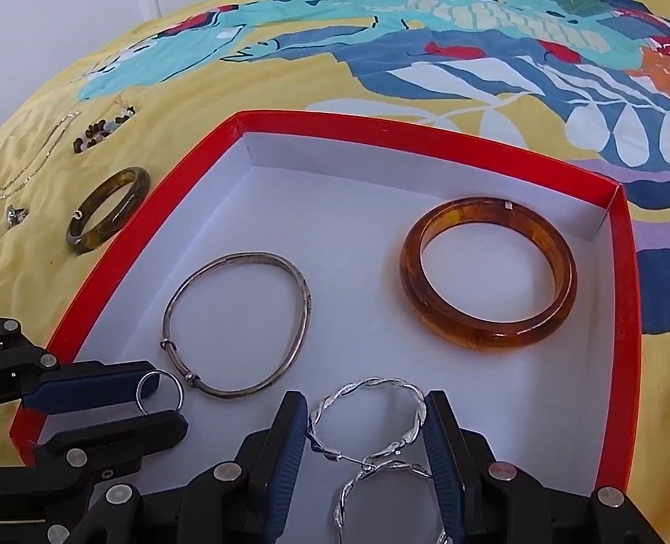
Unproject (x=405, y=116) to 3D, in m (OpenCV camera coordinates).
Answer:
(0.045, -0.105, 0.229)

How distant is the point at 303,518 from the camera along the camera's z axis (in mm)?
101

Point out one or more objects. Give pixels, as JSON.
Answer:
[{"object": "twisted silver hoop", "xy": [367, 419]}, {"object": "amber bangle", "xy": [489, 274]}]

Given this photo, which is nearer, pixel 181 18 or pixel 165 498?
pixel 165 498

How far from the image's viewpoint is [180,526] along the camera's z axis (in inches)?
2.20

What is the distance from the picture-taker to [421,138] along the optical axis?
0.16 m

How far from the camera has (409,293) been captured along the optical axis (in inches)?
5.70

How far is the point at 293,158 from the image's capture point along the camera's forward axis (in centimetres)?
20.3

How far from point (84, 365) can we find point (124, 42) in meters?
0.97

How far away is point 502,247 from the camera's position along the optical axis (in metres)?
0.16

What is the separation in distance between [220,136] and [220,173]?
0.02 metres

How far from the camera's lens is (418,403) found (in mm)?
120

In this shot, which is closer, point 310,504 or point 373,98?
point 310,504

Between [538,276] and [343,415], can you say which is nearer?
[343,415]

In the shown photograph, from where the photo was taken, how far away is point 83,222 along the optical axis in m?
0.22

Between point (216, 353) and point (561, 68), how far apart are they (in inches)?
15.49

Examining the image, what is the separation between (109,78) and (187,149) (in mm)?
408

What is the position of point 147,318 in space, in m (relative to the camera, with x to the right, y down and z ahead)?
(-0.090, 0.020, 0.161)
